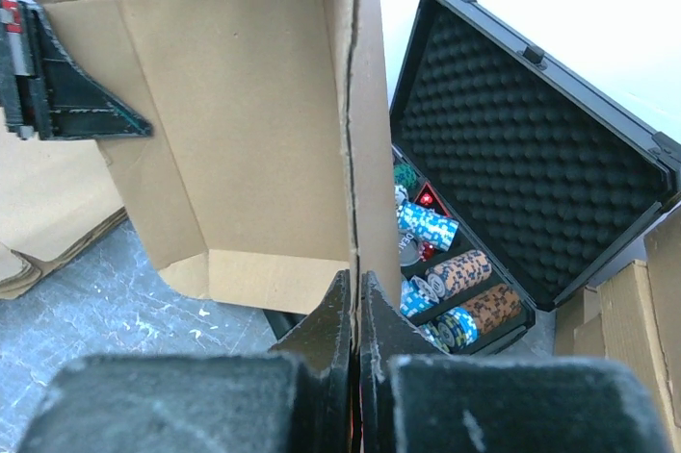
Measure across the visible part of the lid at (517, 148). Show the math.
Actual size: about 21.0 cm
Opposite edges: (464, 225), (571, 72)
Size in the image = sqrt((571 - 464)^2 + (225 - 72)^2) = 187 px
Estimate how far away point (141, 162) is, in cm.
39.2
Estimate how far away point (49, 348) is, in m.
0.41
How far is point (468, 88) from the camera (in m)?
0.47
